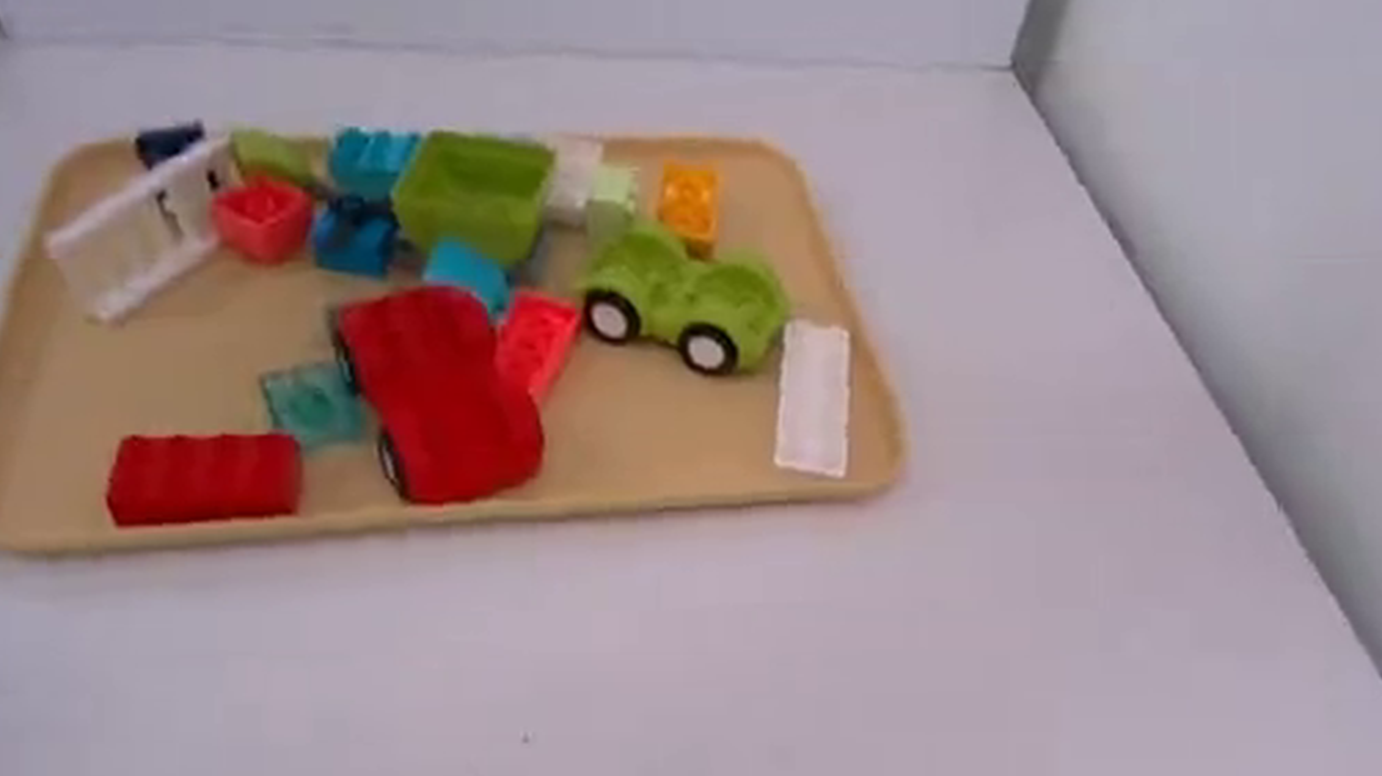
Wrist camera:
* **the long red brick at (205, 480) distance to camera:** 0.400 metres
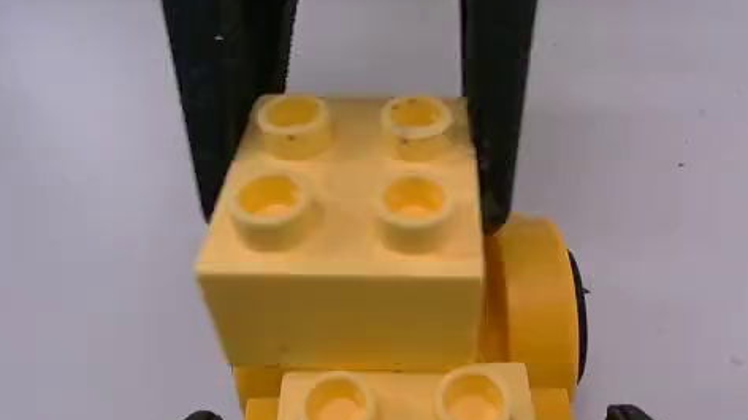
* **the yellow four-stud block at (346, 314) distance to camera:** 0.074 metres
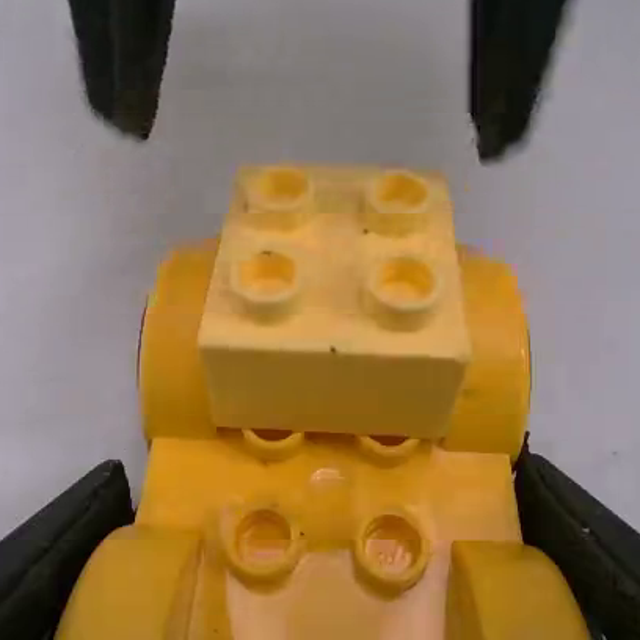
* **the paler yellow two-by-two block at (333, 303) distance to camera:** 0.076 metres
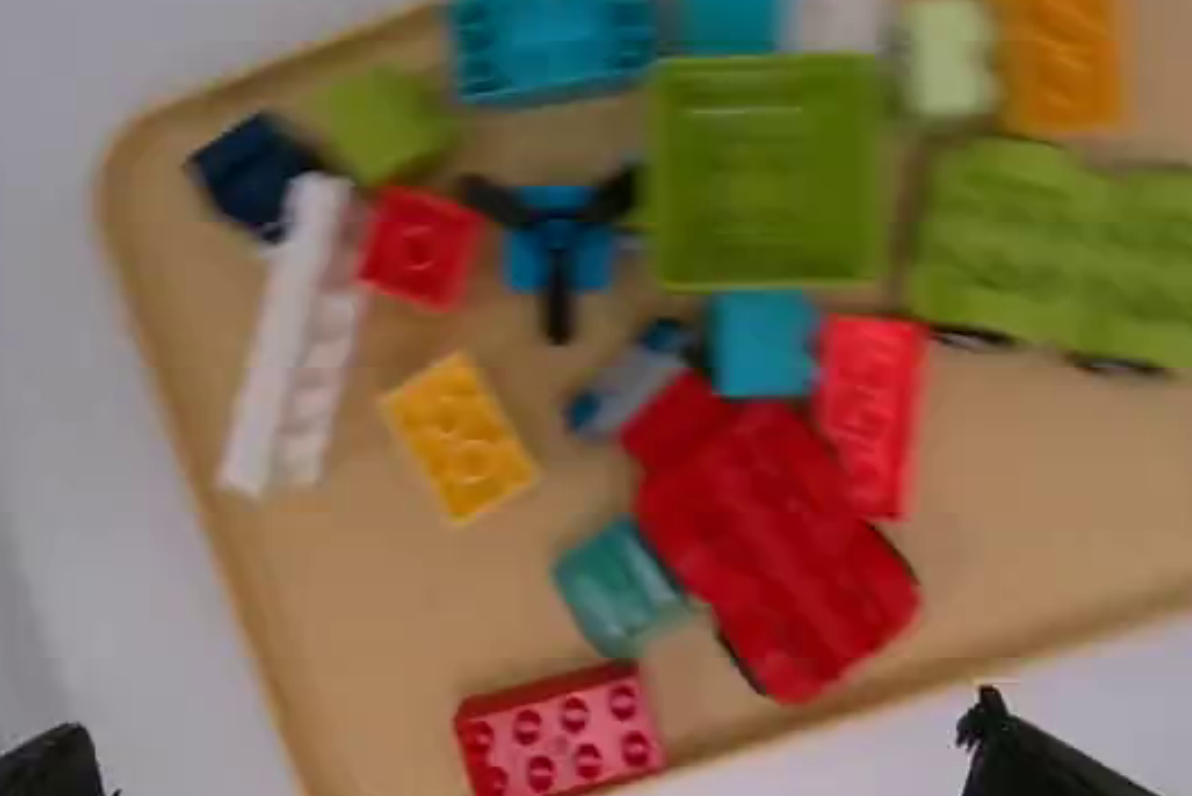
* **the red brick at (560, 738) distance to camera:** 0.287 metres
